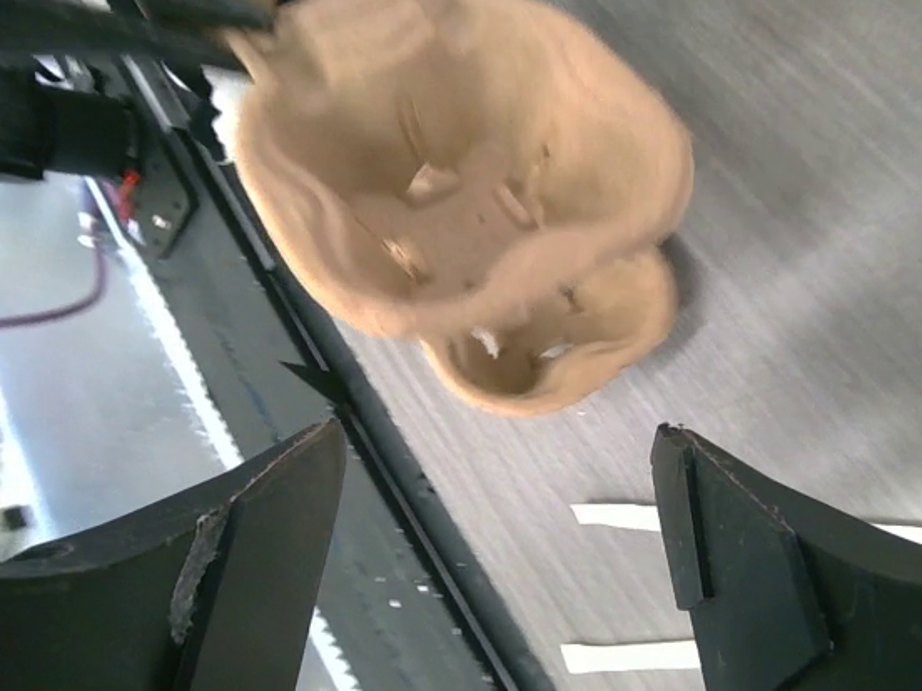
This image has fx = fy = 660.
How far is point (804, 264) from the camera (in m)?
0.255
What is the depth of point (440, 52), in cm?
18.8
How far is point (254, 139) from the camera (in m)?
0.163
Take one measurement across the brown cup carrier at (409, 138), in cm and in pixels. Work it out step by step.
Physical span ≈ 17.6 cm
Opposite edges: (246, 35), (673, 306)
Span in pixels = √((673 − 246)² + (306 − 35)²) = 506 px
